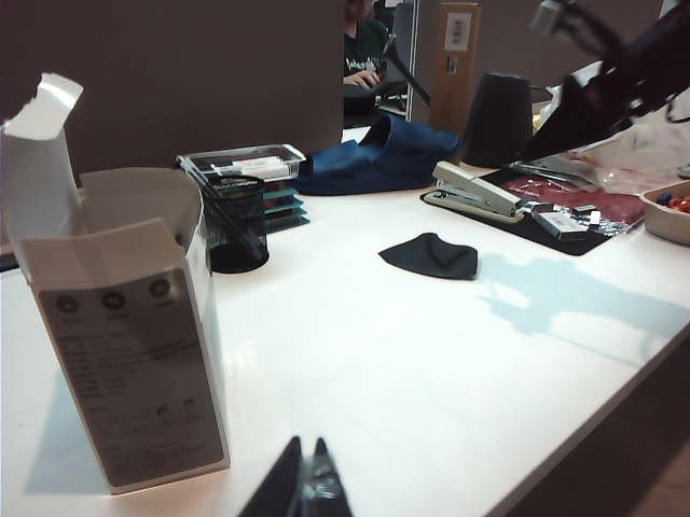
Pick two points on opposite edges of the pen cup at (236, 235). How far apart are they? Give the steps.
Actual size ~ 12.5 cm
Edges: (232, 175), (239, 272)
Size in the image = sqrt((239 - 232)**2 + (272 - 175)**2) = 97 px
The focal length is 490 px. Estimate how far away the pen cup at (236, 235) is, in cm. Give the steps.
Distance from the camera = focal length * actual size / size in the image = 490 * 12.5 / 97 = 63.1 cm
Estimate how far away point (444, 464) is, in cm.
35.4
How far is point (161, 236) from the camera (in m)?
0.257
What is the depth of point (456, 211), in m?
0.786
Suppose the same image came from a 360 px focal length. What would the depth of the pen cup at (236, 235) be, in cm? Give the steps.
Distance from the camera = focal length * actual size / size in the image = 360 * 12.5 / 97 = 46.4 cm
